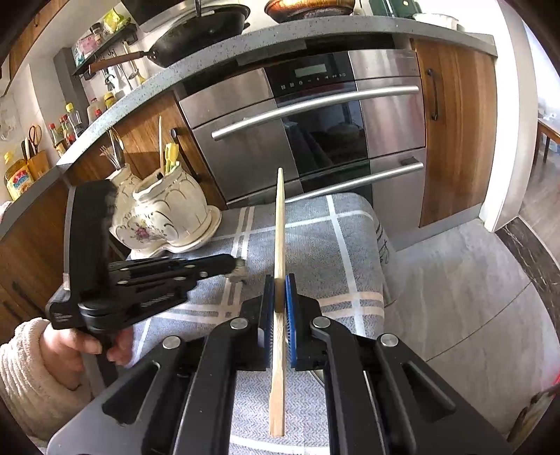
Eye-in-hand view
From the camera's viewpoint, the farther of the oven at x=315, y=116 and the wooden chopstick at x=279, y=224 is the oven.
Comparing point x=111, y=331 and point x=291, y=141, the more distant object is point x=291, y=141.
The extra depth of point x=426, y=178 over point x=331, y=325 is 46.7 cm.
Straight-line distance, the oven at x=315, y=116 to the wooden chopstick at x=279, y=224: 38.9 cm.
